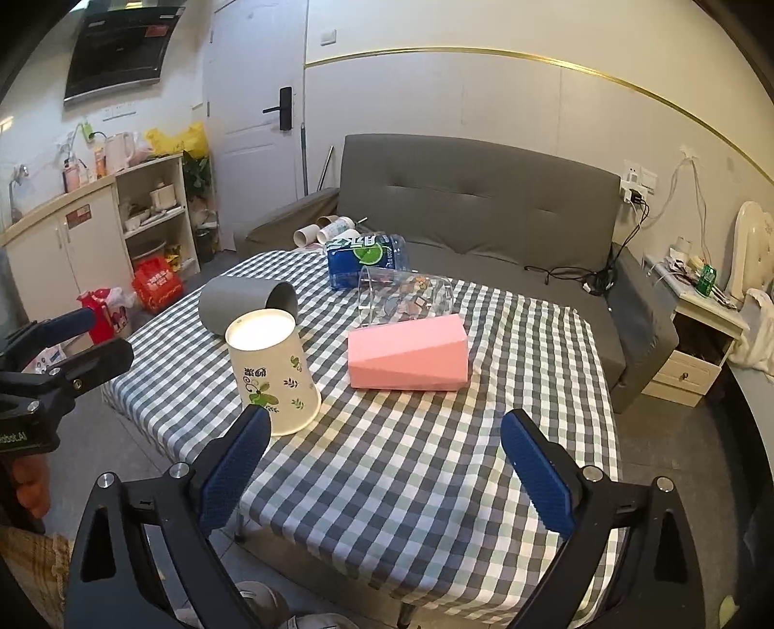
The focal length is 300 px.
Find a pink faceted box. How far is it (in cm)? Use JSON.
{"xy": [420, 354], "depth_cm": 22.8}
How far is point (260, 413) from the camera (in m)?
0.094
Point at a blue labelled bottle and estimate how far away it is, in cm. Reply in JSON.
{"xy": [348, 256], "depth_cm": 37.7}
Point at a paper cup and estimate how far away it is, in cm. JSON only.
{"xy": [270, 367], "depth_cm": 18.5}
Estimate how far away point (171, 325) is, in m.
0.325
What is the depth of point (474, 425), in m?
0.227
